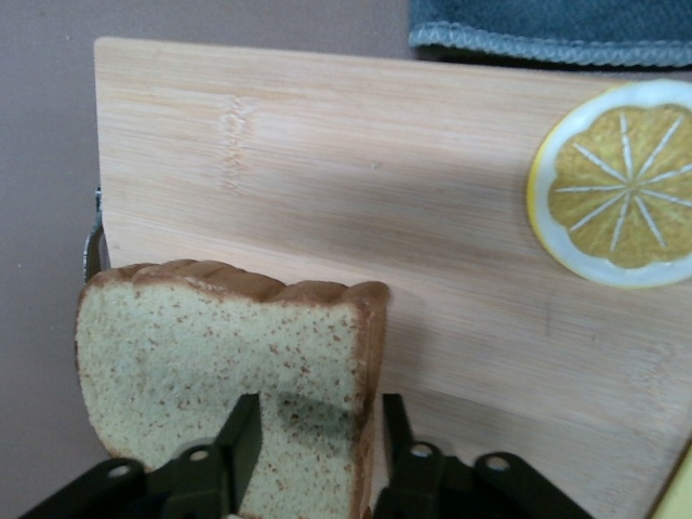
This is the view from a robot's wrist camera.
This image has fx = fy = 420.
**How far off is the spot at pixel <357, 31> from whoever took this picture?
(a) 14.7 centimeters
(b) 32.1 centimeters**
a

**Identify whichever of the spot at pixel <500, 359> and the spot at pixel <76, 417> lies farther from the camera.
(a) the spot at pixel <500, 359>
(b) the spot at pixel <76, 417>**
b

**The spot at pixel <76, 417> is how far from the spot at pixel <574, 394>?
(a) 45.0 centimeters
(b) 16.1 centimeters
(c) 75.1 centimeters
(d) 26.9 centimeters**
d

**Depth of the spot at pixel <468, 291> from the viewer?
(a) 14.6 centimeters
(b) 7.1 centimeters**
a

**Report the depth value at the spot at pixel <574, 394>.
(a) 14.2 centimeters
(b) 8.5 centimeters**
a

**Does the gap between the lens and the spot at pixel <581, 78> exceed 30 centimeters?
(a) Yes
(b) No**
b

